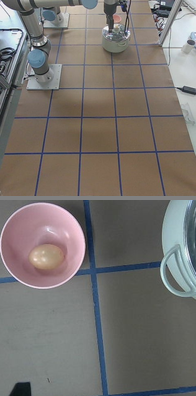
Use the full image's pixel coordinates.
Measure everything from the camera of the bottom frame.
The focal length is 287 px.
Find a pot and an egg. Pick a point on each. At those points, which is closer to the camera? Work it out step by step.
Pot: at (175, 241), depth ~ 40.1 cm
Egg: at (46, 256), depth ~ 47.2 cm
Depths: 40.1 < 47.2
Answer: pot
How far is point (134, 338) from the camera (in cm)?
52.2
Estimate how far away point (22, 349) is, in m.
0.528
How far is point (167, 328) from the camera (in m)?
0.519
